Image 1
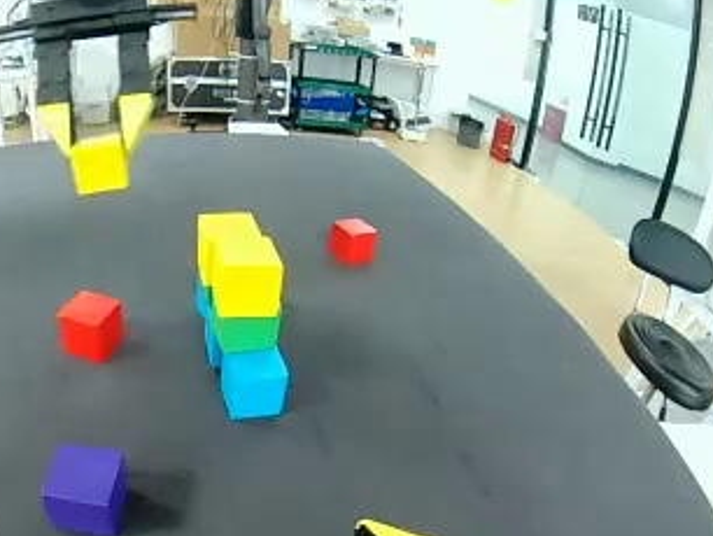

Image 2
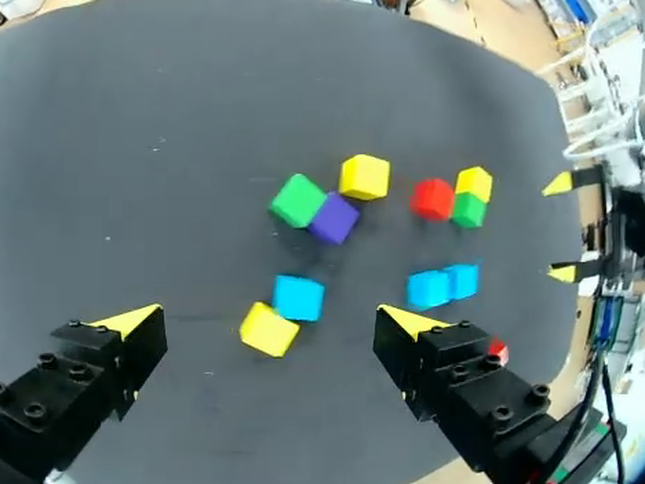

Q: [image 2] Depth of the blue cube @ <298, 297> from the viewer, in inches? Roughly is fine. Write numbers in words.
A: nine inches
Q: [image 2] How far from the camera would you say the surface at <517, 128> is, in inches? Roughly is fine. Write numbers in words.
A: fifteen inches
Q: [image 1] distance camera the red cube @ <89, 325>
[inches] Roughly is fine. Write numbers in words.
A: ten inches
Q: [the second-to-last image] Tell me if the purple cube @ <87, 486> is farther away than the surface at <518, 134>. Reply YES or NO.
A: NO
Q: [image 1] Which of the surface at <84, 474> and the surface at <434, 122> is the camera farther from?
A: the surface at <434, 122>
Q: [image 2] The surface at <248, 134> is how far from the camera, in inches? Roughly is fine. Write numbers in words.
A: nine inches
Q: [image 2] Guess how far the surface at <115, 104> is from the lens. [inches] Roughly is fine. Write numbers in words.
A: seven inches
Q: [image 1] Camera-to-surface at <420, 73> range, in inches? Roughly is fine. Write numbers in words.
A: one hundred eighty-two inches
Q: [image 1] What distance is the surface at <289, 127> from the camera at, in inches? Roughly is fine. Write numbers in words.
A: one hundred fifty-three inches
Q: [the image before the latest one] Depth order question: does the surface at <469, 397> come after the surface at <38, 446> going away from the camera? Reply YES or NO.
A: YES
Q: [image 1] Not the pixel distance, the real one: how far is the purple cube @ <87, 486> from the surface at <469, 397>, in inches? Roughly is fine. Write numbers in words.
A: ten inches
